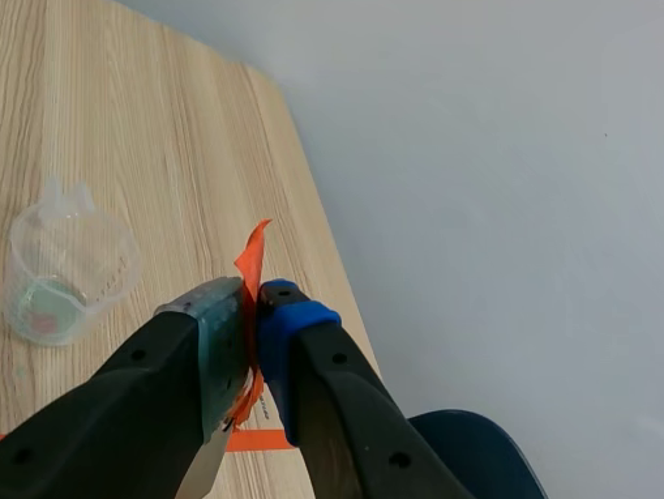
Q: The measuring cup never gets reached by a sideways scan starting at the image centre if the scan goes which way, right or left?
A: right
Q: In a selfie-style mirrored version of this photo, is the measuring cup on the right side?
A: yes
